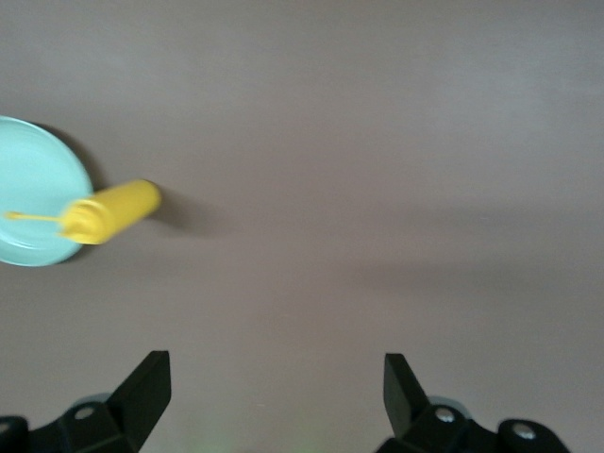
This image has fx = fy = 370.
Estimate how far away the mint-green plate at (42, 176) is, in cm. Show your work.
Actual size ≈ 17.9 cm
Edge pixels: (46, 131), (46, 264)
Apparent size = 264 − 131 = 133 px
Distance = focal length × actual size ÷ apparent size = 370 × 17.9 ÷ 133 = 49.8 cm
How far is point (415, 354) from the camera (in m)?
0.565
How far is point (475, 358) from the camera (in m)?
0.566
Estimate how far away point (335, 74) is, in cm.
45.4
